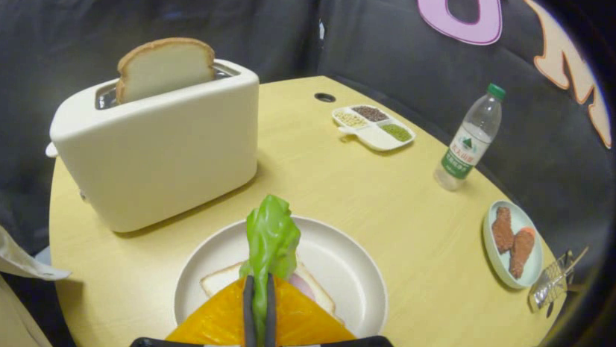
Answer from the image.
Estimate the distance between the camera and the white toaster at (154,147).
7.0 in
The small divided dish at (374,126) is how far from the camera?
18.8 in
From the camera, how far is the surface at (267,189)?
12.7 in
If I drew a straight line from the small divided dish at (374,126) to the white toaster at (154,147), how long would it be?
16.1 in
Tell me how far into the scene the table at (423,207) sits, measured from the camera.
13.9 in
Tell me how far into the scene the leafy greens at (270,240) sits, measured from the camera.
5.5 in
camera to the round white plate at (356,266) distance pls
9.4 in
